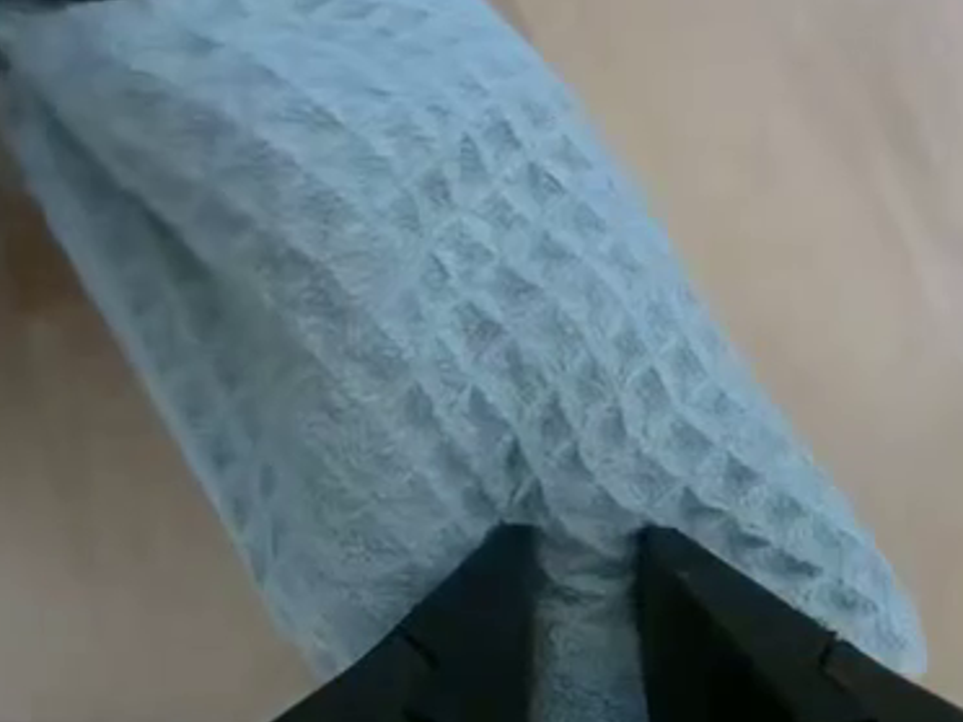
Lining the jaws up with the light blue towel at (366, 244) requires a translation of 1.1 in left and 1.6 in up.
